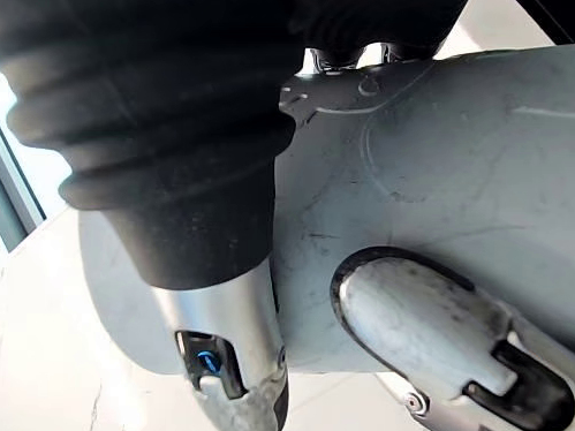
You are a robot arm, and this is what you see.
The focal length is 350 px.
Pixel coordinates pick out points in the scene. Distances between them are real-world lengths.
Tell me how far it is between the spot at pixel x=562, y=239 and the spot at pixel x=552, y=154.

1.5 centimeters

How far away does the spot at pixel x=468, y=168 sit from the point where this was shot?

7.1 centimeters

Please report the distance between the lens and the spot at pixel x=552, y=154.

6.6 centimeters

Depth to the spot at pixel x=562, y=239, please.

6.4 centimeters

